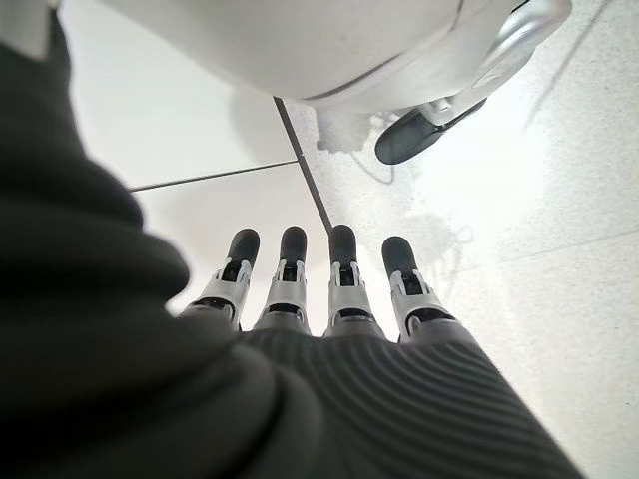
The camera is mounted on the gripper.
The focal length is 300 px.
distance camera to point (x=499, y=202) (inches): 19
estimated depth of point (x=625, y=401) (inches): 19
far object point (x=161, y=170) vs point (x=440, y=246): point (x=440, y=246)
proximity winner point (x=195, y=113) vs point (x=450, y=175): point (x=195, y=113)
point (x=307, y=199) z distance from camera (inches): 19
